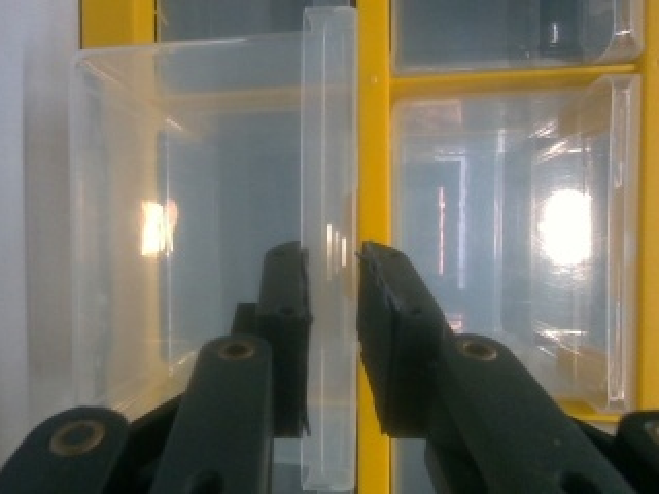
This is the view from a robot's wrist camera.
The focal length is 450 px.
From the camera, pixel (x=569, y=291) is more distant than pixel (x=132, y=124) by 0.039 m.
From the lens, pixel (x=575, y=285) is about 0.169 m away.
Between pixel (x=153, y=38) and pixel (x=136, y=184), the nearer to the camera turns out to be pixel (x=136, y=184).
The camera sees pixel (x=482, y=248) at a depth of 0.175 m.
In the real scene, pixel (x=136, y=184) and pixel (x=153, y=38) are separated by 0.074 m, point to point.
